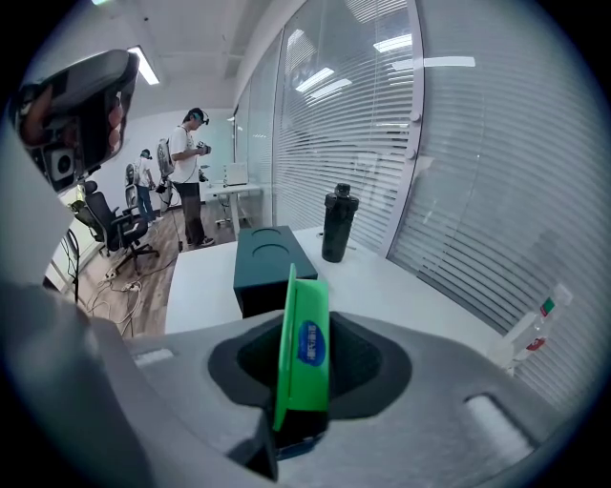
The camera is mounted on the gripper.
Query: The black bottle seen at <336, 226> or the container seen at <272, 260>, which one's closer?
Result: Pretty sure it's the container.
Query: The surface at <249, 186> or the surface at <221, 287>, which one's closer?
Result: Pretty sure it's the surface at <221, 287>.
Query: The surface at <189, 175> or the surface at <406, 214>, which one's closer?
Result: Pretty sure it's the surface at <406, 214>.
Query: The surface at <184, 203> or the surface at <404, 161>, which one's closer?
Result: Pretty sure it's the surface at <404, 161>.
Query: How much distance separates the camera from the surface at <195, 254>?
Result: The depth is 38.1 cm.
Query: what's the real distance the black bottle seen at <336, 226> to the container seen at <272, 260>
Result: Estimated: 17.8 cm.
